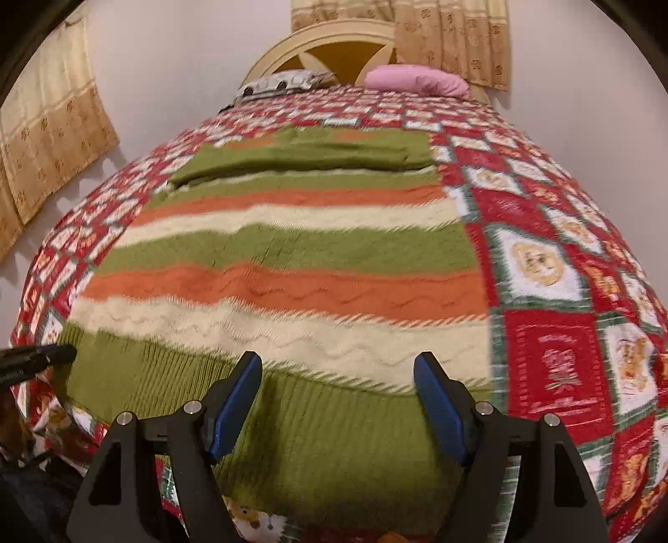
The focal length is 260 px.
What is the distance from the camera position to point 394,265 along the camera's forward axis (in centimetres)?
17.3

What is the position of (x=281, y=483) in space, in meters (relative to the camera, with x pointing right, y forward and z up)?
(-0.027, 0.095, -0.094)

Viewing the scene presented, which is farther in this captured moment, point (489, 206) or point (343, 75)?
point (343, 75)

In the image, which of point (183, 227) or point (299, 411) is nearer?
point (299, 411)

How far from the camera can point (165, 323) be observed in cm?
16.1

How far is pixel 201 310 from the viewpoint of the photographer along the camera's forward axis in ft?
0.540

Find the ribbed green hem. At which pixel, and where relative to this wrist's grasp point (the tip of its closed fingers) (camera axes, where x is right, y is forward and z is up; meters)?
(334, 422), offset (-0.002, -0.015, -0.030)

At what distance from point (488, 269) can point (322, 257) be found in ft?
0.405

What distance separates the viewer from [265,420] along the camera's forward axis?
0.117 m

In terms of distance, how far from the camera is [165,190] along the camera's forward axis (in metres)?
0.323

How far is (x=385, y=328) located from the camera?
0.471ft

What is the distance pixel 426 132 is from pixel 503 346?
0.494 meters

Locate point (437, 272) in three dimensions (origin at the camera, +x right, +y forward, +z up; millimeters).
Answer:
(67, 164, 10)

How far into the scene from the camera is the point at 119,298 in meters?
0.184

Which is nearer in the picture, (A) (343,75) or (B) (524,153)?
(B) (524,153)

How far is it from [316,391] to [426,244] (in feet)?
0.423

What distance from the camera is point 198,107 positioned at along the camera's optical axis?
1693 mm

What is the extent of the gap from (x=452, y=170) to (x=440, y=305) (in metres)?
0.258
